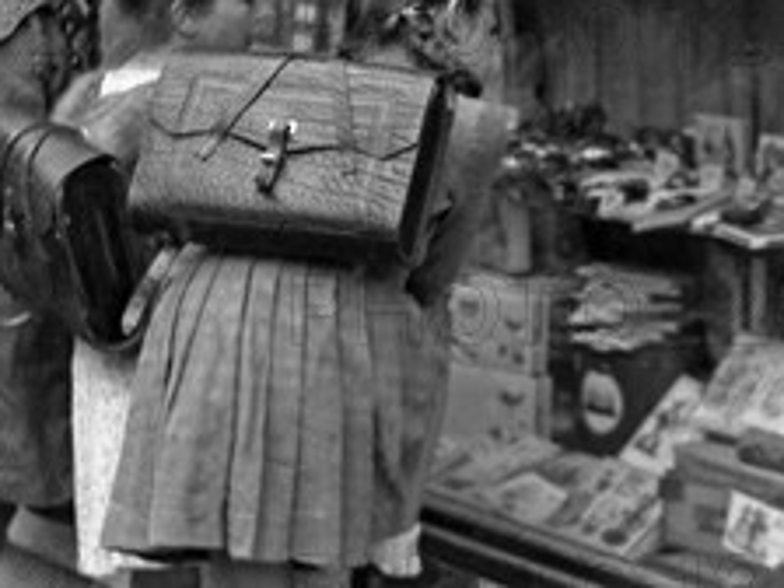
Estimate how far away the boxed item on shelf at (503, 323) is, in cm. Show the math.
Endpoints: (451, 323), (561, 323)
Real size ≈ 20.8 cm
Size in the image = 561 - 451 = 110 px
Focal length ≈ 3190 px
Depth = focal length · real size / size in the image = 3190 · 20.8 / 110 = 603.2 cm
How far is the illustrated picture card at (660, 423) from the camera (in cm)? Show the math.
Endpoints: (703, 382), (638, 470)
Real size ≈ 19.5 cm
Size in the image = √((703 - 638)² + (470 - 382)²) = 109 px
Depth = focal length · real size / size in the image = 3190 · 19.5 / 109 = 570.7 cm
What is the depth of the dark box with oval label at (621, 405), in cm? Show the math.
Endpoints: (612, 348), (612, 455)
Real size ≈ 19.5 cm
Size in the image = 455 - 348 = 107 px
Depth = focal length · real size / size in the image = 3190 · 19.5 / 107 = 581.4 cm
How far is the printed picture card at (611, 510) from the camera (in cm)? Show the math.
Endpoints: (560, 523), (660, 523)
Real size ≈ 17.5 cm
Size in the image = 660 - 560 = 100 px
Depth = focal length · real size / size in the image = 3190 · 17.5 / 100 = 558.2 cm
